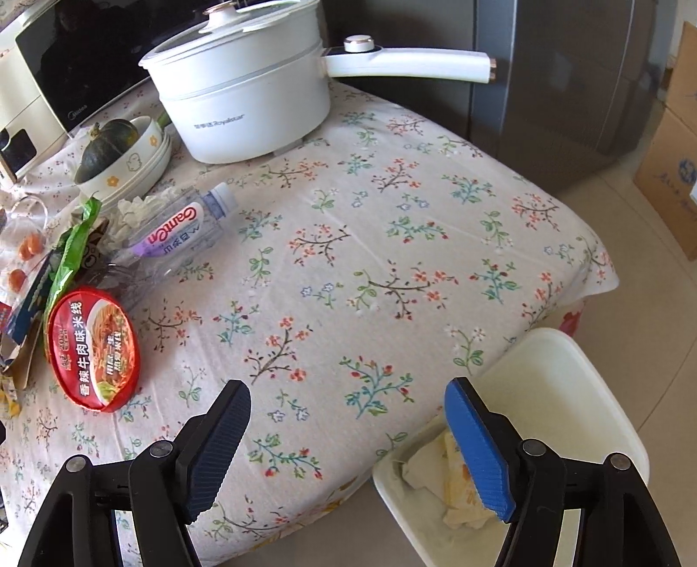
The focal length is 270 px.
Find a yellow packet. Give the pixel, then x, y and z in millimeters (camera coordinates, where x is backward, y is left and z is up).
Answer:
(462, 489), at (-380, -168, -290)

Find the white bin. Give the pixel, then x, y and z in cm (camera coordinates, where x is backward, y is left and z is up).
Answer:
(575,384), at (-24.8, -22.9, -9.2)

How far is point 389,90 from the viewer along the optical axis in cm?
57.5

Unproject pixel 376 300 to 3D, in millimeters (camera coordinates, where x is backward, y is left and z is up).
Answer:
(-244, -22, -6)

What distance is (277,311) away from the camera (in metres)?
0.251

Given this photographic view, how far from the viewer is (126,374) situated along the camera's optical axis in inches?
8.71

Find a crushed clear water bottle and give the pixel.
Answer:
[174,236]

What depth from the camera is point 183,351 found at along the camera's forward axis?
24.4 centimetres

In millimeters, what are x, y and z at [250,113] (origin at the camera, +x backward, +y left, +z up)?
(-298, 109, 199)

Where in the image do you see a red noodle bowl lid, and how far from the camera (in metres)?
(94, 349), 0.220 metres

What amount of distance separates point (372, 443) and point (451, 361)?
79mm

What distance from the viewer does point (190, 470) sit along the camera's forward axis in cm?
6.1

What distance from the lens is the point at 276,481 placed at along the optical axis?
18.3cm

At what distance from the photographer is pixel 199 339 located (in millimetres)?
247

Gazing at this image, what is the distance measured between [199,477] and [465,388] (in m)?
0.090

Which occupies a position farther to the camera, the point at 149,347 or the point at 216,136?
the point at 216,136

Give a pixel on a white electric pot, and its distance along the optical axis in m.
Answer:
(248,92), 0.276 m

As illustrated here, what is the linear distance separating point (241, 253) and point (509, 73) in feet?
1.330

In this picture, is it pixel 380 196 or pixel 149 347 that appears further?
pixel 380 196

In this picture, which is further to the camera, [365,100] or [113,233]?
[365,100]

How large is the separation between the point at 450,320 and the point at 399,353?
0.046 m

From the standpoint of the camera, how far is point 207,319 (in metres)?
0.256
